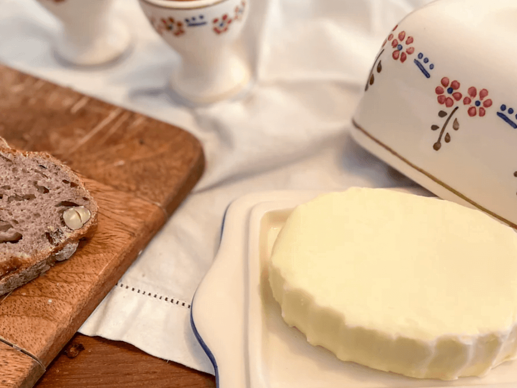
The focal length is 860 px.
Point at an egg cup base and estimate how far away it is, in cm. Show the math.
Pixel: (212, 82)
Opposite edges: (170, 90), (252, 75)
Size in pixels = sqrt((252 - 170)^2 + (90 - 75)^2) = 83 px
Real size ≈ 3.8 cm
Distance from the camera = focal length * real size / size in pixels = 860 * 3.8 / 83 = 39.4 cm
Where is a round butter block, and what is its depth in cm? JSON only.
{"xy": [405, 283], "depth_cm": 28.4}
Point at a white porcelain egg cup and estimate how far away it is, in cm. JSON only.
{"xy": [203, 38], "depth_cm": 35.7}
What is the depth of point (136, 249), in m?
0.327
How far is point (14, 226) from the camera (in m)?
0.313
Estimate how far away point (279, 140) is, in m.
0.367
